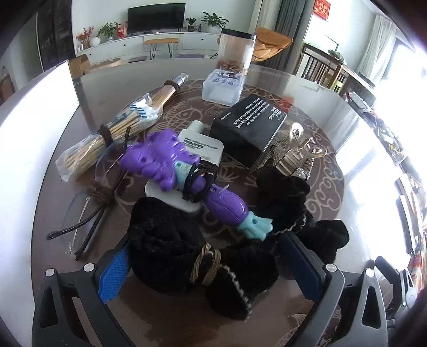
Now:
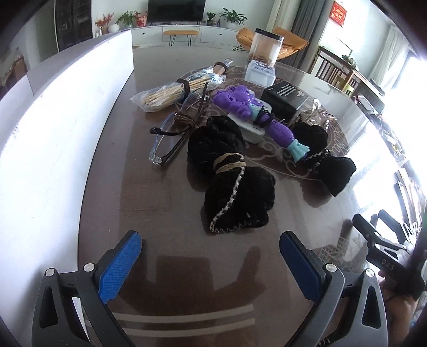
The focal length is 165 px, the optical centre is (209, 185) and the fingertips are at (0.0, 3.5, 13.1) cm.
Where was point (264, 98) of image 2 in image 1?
[214, 133]
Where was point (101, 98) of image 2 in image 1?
[27, 170]
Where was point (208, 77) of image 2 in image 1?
[135, 115]
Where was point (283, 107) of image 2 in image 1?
[243, 145]
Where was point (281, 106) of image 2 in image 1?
[242, 141]
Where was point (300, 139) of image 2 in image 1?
[264, 201]
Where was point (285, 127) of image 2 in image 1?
[232, 196]
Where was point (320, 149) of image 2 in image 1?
[293, 220]
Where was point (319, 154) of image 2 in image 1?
[291, 229]
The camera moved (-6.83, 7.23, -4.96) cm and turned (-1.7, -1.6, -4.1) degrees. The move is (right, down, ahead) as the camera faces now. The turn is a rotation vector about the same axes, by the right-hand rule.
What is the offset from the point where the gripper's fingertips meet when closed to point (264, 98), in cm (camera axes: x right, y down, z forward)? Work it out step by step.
In image 1: (214, 133)
Lens distortion: too large to triangulate
Depth by eye ≈ 21.8 cm
Right of the camera ≈ 8.5 cm
Down from the camera ≈ -13.3 cm
From the fingertips = (right, down, depth) - fingertips = (8.5, -13.3, 21.8) - (0.0, 3.5, 13.1) = (8.5, -16.8, 8.7) cm
Between the fingers? no
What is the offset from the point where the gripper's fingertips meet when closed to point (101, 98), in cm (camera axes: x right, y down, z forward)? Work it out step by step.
In image 1: (27, 170)
Lens distortion: too large to triangulate
Depth by eye ≈ 15.0 cm
Right of the camera ≈ -13.4 cm
Down from the camera ≈ -10.7 cm
From the fingertips = (right, down, depth) - fingertips = (-13.4, -10.7, 15.0) - (0.0, 3.5, 13.1) = (-13.4, -14.2, 1.9) cm
Between the fingers? no
